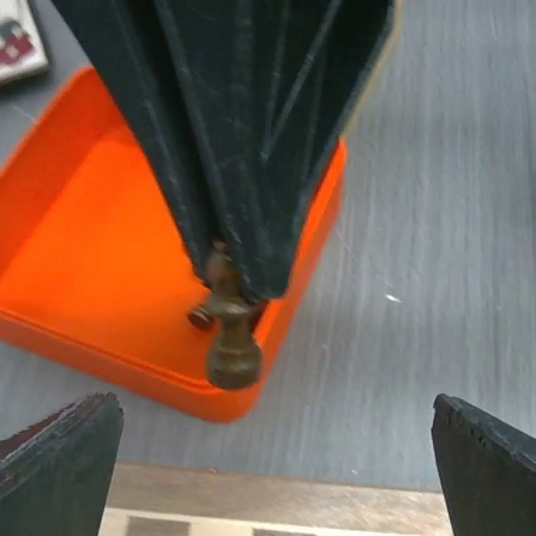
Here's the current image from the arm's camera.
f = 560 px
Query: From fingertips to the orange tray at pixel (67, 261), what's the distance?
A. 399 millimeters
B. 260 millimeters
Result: B
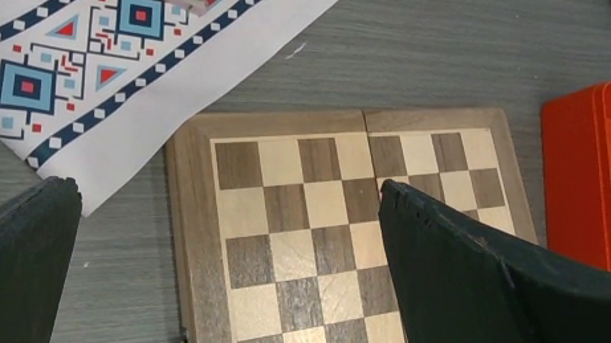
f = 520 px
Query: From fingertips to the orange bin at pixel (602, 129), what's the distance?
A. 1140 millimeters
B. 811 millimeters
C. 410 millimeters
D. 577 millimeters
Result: C
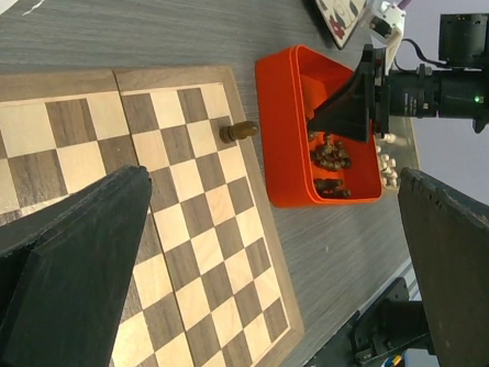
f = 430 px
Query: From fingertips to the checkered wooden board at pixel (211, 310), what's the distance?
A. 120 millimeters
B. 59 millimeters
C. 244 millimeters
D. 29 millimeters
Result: C
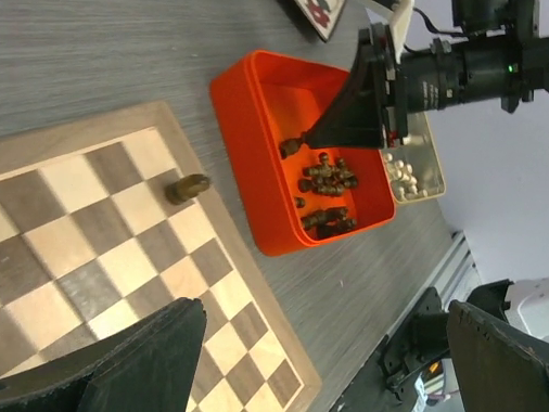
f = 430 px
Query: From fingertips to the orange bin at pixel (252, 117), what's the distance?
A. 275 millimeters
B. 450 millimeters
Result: A
